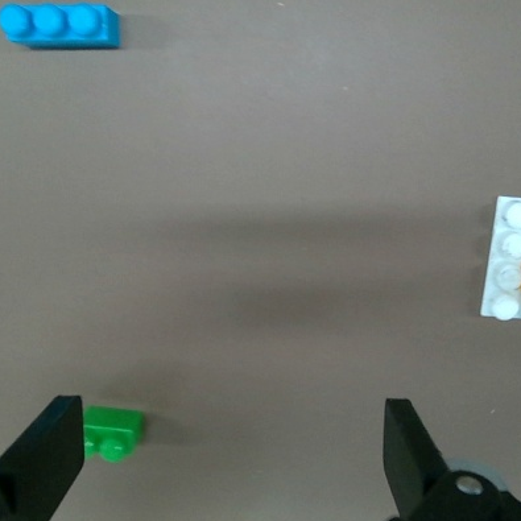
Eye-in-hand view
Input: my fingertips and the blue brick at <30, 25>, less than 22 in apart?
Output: Yes
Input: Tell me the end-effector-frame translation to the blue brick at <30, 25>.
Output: Left: 8.0 in, up: 8.2 in and forward: 12.2 in
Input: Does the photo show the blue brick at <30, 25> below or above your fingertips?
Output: Above
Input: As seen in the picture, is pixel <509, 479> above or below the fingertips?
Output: Below
